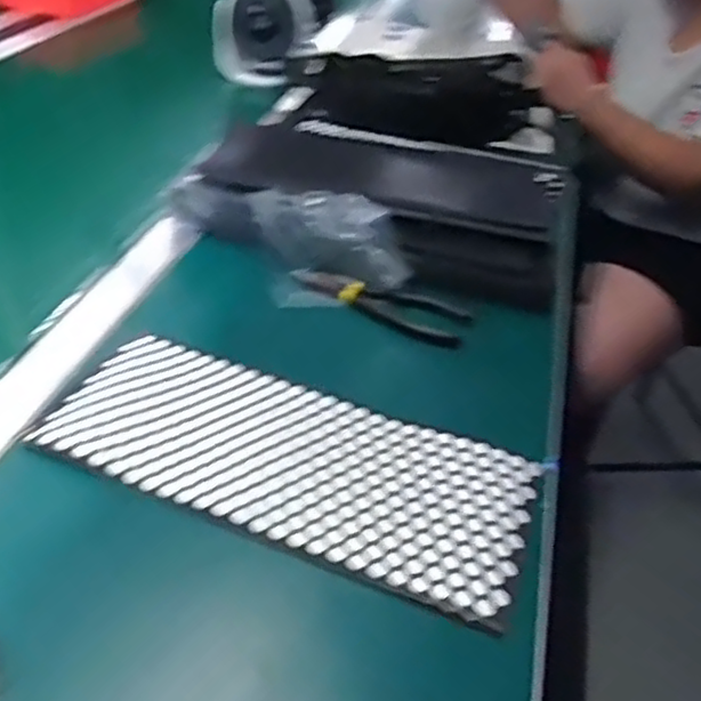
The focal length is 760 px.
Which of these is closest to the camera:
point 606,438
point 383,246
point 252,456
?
point 252,456

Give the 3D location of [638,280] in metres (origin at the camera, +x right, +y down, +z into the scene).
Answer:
(0.427, -0.104, 1.149)

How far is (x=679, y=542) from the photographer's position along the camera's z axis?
1.622m

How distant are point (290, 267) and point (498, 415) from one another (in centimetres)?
24.6

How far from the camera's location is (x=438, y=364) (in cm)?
73.5

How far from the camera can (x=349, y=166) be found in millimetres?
776

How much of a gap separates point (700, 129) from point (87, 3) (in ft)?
3.341

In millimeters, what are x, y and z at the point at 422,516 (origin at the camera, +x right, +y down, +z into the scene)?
(45, 104, 480)

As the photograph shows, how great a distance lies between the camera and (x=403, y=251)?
26.20 inches

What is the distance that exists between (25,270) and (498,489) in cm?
97.1

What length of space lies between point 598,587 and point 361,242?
127.0cm

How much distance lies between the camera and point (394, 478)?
0.502 m

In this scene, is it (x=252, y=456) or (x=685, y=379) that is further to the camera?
(x=685, y=379)

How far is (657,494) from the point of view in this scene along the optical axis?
1.575m

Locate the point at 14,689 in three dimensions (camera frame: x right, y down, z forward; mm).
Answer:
(-165, 166, 370)

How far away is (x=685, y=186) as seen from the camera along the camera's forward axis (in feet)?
3.704

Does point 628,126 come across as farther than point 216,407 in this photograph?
Yes

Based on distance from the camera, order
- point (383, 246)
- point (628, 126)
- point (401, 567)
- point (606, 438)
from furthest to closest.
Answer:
point (606, 438) > point (628, 126) > point (383, 246) > point (401, 567)

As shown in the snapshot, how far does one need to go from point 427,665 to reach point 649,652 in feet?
4.638

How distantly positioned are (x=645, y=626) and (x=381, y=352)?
1.179m

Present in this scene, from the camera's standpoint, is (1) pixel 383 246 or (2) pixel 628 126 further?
(2) pixel 628 126

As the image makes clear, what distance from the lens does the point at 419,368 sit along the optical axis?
2.477 feet

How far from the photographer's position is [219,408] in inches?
21.02
